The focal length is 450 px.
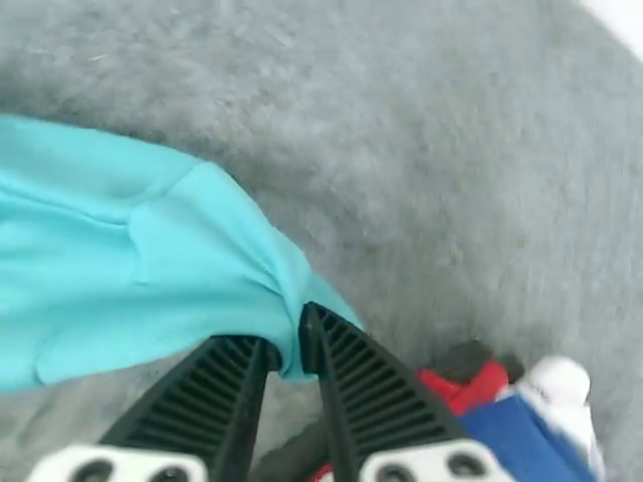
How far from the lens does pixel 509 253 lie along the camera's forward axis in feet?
0.96

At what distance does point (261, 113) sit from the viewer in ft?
0.80

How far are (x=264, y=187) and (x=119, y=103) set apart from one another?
0.08 m

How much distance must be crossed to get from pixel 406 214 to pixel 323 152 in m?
0.06

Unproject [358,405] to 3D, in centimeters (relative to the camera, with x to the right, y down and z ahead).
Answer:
(0.6, 3.4, 9.3)

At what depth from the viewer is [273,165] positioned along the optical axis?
0.25 metres

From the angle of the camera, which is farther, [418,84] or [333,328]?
[418,84]

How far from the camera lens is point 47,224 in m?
0.15

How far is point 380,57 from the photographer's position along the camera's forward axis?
271 mm

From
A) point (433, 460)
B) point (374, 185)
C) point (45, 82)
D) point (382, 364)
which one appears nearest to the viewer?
point (433, 460)

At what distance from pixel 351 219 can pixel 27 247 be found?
0.516 ft

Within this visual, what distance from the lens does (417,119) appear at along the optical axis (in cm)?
28.1

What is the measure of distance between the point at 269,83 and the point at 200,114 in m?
0.04

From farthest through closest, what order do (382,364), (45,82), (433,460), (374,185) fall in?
1. (374,185)
2. (45,82)
3. (382,364)
4. (433,460)

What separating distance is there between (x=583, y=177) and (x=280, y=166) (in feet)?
0.71

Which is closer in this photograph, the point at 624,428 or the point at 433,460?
the point at 433,460

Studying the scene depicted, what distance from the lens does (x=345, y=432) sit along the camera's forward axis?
8.6 cm

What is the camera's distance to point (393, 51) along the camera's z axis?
0.28 meters

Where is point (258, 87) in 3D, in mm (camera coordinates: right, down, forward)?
(-39, -84, 247)

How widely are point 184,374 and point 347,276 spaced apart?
6.38 inches

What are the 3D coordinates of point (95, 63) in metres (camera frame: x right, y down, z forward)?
(-0.113, -0.086, 0.220)

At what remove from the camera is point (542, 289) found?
0.30 m

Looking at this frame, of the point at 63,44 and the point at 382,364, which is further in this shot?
the point at 63,44
